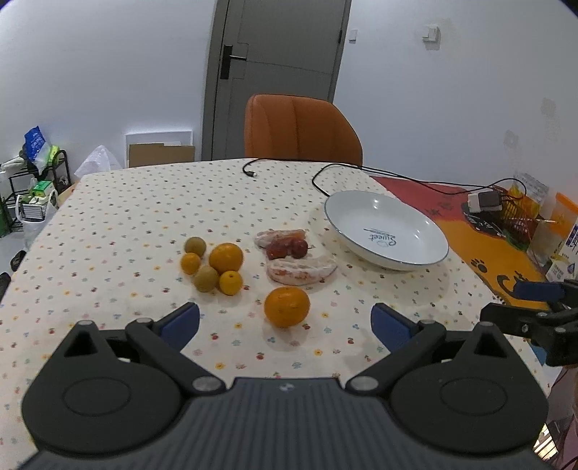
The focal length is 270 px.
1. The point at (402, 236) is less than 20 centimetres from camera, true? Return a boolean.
False
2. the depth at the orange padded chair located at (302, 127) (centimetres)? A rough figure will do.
About 83 centimetres.
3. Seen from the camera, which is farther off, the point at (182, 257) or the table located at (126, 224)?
The table located at (126, 224).
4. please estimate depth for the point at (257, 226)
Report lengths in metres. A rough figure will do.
About 0.40 metres.
